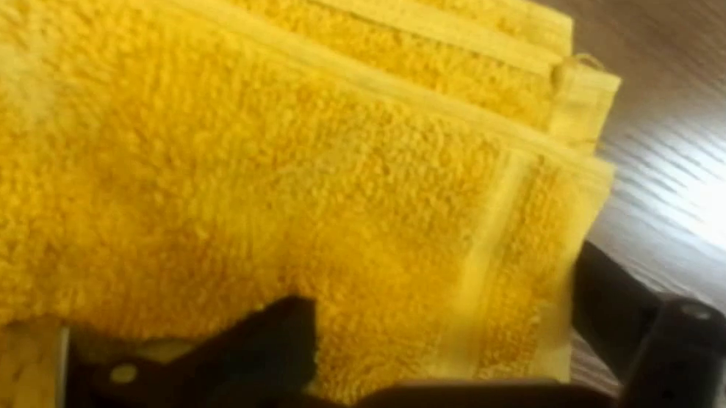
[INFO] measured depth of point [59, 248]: 0.111 meters
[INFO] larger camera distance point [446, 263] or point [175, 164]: point [446, 263]
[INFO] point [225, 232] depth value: 0.124 meters
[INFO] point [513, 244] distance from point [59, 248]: 0.110 meters
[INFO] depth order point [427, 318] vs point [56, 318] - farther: point [427, 318]
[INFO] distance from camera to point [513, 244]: 0.146 meters
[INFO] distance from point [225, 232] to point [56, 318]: 0.040 meters
